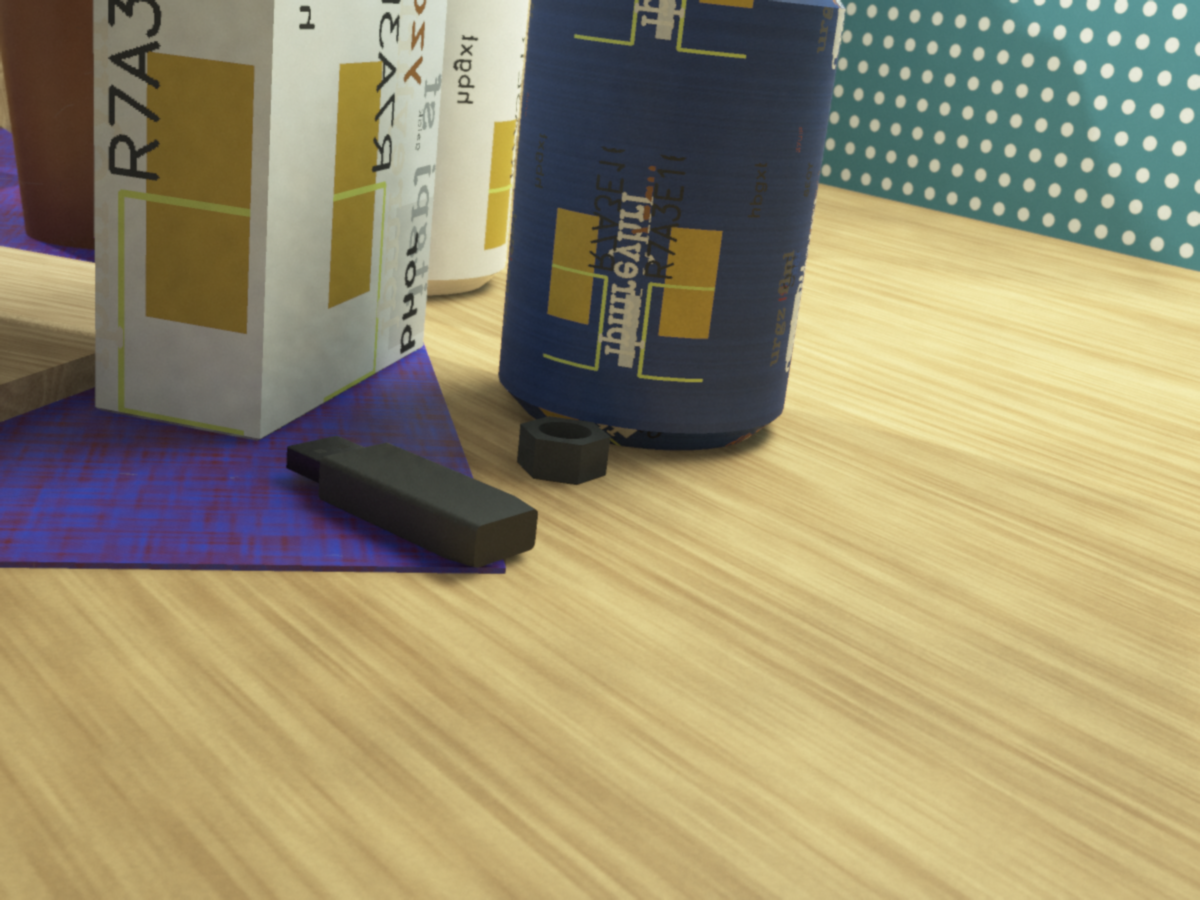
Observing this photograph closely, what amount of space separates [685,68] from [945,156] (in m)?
0.488

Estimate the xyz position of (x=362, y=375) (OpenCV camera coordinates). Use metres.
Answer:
(-0.055, -0.017, 0.327)

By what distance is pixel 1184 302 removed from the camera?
555mm

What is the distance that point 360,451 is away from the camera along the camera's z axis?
0.844 feet

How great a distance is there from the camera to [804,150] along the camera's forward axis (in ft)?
0.965

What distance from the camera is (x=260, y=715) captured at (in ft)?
0.605

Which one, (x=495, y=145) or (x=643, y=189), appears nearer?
(x=643, y=189)

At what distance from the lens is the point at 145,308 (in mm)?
279

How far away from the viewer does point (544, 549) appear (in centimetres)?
24.8

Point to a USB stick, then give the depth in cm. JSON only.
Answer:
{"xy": [418, 499], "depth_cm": 23.8}

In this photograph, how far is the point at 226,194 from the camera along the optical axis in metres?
0.268

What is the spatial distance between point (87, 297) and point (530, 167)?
0.398 feet

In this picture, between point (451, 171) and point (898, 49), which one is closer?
point (451, 171)

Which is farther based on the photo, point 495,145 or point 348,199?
point 495,145

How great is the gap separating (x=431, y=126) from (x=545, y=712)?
0.189m

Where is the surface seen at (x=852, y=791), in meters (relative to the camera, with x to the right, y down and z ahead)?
(0.032, 0.044, 0.182)

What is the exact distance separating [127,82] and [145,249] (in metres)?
0.031

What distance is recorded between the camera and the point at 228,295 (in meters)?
0.274
